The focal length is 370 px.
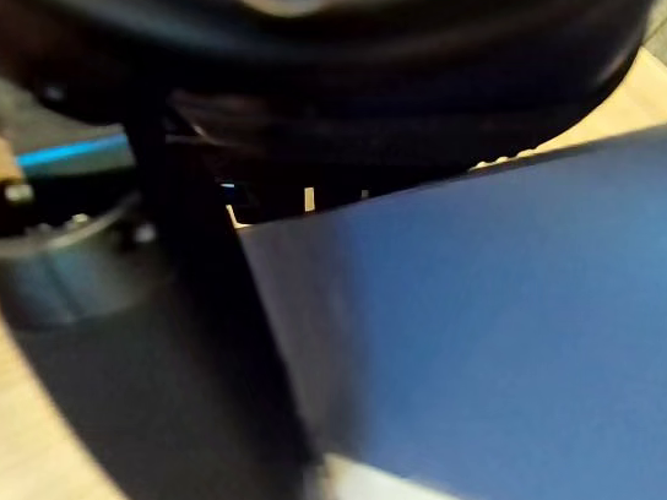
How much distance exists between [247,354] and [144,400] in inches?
0.68

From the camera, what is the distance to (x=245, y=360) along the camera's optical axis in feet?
0.207

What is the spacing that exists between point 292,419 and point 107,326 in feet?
0.136

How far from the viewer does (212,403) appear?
2.45 inches

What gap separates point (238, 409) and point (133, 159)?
4.5cm

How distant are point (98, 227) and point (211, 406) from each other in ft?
0.114

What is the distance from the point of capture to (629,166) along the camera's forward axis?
0.064 meters

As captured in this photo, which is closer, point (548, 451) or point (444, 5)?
point (444, 5)

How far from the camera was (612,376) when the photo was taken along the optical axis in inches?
2.35

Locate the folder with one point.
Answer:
(506, 338)

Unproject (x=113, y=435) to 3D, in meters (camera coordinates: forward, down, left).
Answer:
(0.059, 0.030, 0.036)

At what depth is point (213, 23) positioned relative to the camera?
45mm

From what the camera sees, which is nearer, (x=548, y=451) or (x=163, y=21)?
(x=163, y=21)

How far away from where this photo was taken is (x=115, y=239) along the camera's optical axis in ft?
0.152

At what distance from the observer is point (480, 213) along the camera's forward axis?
0.216ft

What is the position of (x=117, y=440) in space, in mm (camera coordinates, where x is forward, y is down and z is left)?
(60, 31, 36)

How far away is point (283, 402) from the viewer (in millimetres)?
72
